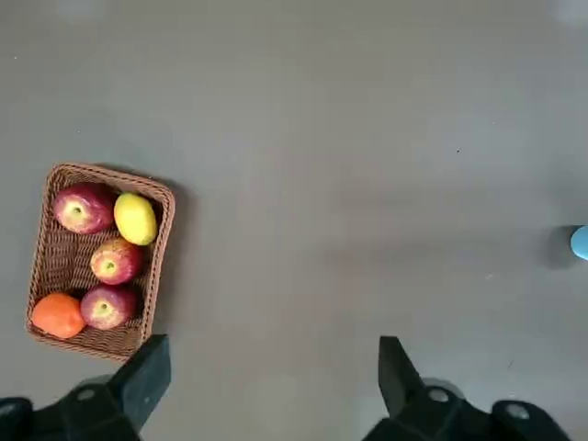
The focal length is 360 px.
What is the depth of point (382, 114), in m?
0.581
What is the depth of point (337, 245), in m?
0.610
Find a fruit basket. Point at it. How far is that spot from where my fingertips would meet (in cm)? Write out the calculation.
Where the fingertips would meet: at (276, 341), depth ≈ 15.6 cm
Fruit basket: at (64, 252), depth ≈ 58.0 cm
Forward = object depth − fingertip depth = 58.0 − 15.6 = 42.4 cm
Right of the fingertips ≈ -37.0 cm
Down from the fingertips ≈ -0.7 cm
Total distance = √(forward² + right² + down²) = √(42.4² + (-37.0)² + (-0.7)²) = 56.3 cm
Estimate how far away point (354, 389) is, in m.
0.646
